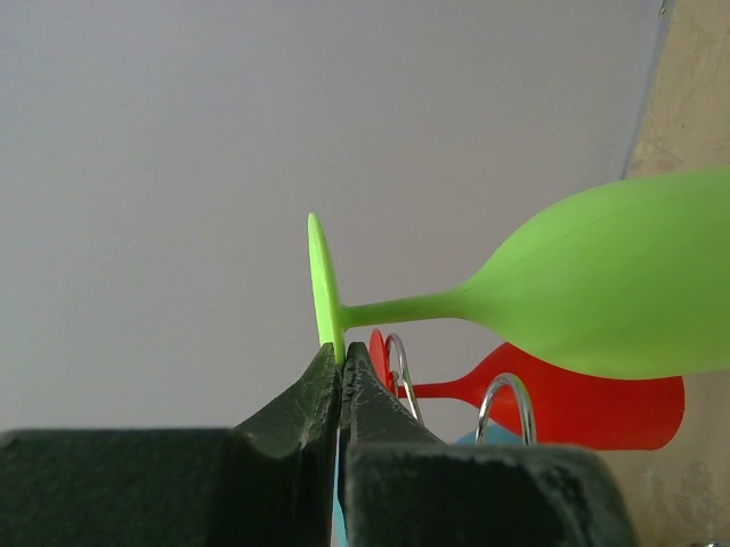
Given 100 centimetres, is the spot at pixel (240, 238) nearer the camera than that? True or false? True
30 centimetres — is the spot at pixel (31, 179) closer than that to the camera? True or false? False
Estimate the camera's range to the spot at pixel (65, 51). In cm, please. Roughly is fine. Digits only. 41
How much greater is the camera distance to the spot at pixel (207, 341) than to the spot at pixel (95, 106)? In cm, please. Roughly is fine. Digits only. 7
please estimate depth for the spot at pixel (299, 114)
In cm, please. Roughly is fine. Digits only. 47
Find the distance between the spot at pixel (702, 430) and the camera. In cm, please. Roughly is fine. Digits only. 41
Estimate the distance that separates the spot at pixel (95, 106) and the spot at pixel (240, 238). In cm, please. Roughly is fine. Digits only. 18
